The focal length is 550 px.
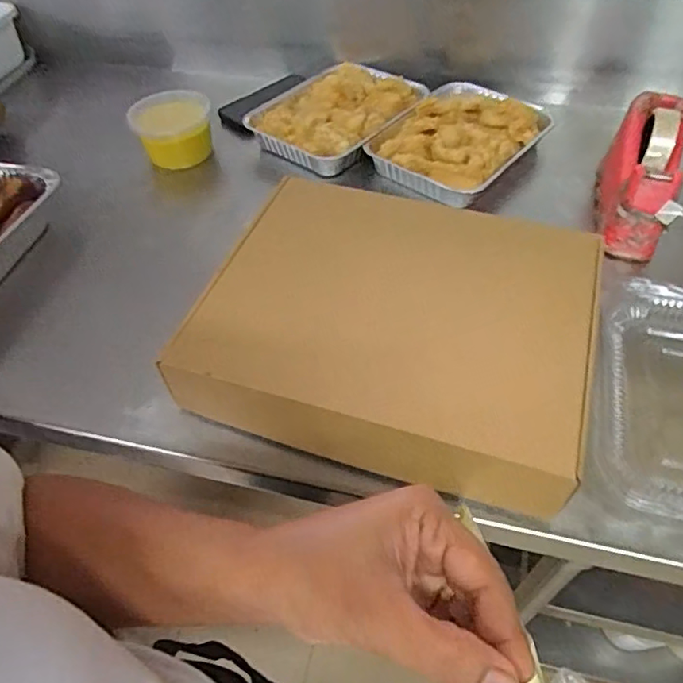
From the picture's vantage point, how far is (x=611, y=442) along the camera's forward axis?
489 mm

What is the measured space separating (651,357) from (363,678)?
0.941 m

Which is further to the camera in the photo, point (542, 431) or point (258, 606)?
point (542, 431)

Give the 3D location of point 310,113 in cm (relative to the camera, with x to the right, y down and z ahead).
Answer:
(-4.6, -34.3, 83.5)

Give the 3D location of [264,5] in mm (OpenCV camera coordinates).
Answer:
(-126, -545, 902)

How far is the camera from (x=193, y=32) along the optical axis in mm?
965

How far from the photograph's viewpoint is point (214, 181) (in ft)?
2.694

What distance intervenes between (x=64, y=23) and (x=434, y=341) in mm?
954

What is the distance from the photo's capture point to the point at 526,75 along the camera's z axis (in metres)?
0.892

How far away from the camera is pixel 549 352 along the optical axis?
0.469 m

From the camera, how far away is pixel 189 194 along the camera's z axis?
0.816m

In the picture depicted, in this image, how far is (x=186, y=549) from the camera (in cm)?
25.6

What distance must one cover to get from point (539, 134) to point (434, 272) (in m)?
0.386

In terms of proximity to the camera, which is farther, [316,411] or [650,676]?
[650,676]

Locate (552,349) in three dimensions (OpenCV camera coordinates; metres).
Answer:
(0.181, 0.007, 0.470)

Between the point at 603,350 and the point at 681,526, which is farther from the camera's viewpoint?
the point at 603,350

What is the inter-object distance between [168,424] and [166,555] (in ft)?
0.944

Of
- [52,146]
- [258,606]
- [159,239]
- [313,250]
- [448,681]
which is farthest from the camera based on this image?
[52,146]

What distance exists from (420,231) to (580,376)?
214 millimetres

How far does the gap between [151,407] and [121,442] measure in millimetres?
45

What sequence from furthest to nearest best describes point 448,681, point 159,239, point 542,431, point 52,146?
point 52,146 → point 159,239 → point 542,431 → point 448,681

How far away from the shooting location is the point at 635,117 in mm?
686

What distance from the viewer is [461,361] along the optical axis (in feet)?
1.540
